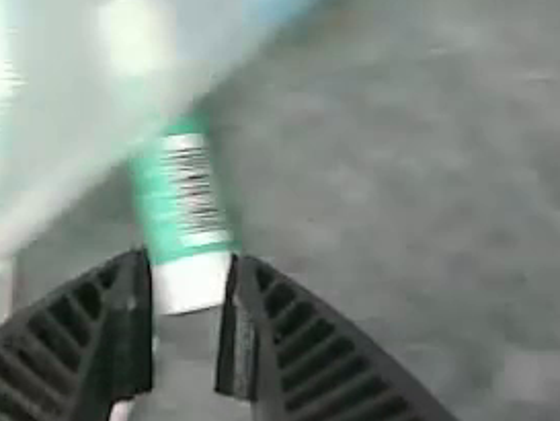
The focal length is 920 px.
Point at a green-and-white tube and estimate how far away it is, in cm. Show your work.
Position in the image: (175, 198)
Endpoints: (166, 136), (204, 309)
Span in the image = √((204 - 166)² + (309 - 136)²) = 177 px
Real span ≈ 4.7 cm
Depth = focal length × real span / span in the image = 920 × 4.7 / 177 = 24.4 cm
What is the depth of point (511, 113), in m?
0.274
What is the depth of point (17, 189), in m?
0.237
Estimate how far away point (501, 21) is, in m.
0.288
